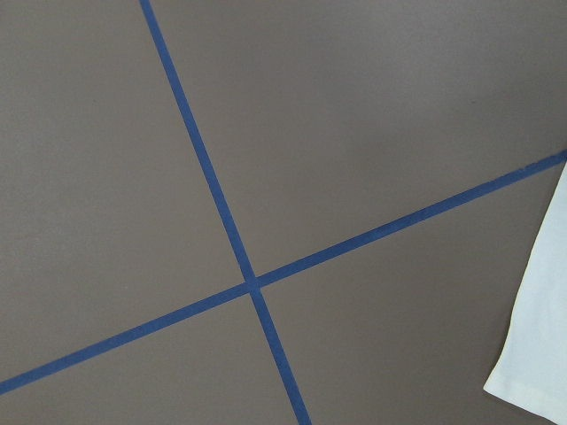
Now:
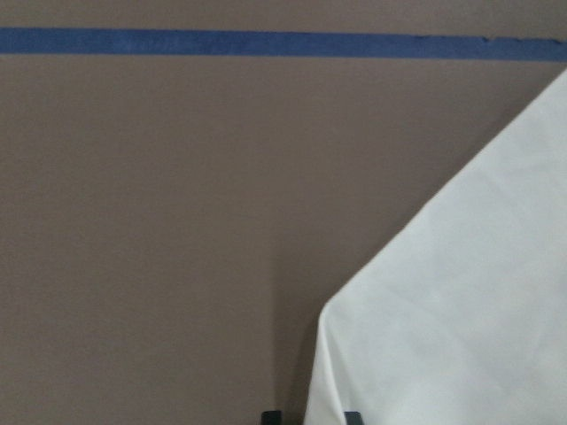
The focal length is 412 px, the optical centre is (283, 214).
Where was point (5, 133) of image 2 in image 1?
[348, 287]
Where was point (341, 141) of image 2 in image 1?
[481, 237]
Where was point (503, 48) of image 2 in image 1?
[533, 168]
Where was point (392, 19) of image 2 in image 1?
[478, 177]
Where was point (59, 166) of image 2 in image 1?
[373, 293]
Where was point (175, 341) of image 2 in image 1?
[451, 350]
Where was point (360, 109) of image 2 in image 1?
[483, 221]
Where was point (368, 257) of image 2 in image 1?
[517, 283]
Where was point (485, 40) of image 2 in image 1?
[523, 168]
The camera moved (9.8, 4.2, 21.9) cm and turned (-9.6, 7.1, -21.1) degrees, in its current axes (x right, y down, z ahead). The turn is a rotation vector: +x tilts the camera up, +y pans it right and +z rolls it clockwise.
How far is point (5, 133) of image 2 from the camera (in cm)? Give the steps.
Match in image 1: (348, 287)
Lens distortion: small
With the camera's turn undone = (348, 287) rotated by (9.6, -7.1, 21.1) degrees = (279, 227)
Disparity in x = 279 - 5 = 274 px
Pixels from centre = 279 - 283 = -4 px
Depth = (focal length * move right - pixels from centre * move ahead) / disparity = (412 * 9.8 - (-4) * 21.9) / 274 = (4037.6 - (-87.6)) / 274 = 4125.2 / 274 = 15.1 cm
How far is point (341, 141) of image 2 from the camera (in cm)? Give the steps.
Match in image 1: (481, 237)
Lens distortion: small
With the camera's turn undone = (481, 237) rotated by (9.6, -7.1, 21.1) degrees = (413, 227)
Disparity in y = 227 - 141 = 86 px
Pixels from centre = 227 - 214 = 13 px
Depth = (focal length * move down - pixels from centre * move ahead) / disparity = (412 * 4.2 - 13 * 21.9) / 86 = (1730.4 - 284.7) / 86 = 1445.7 / 86 = 16.8 cm
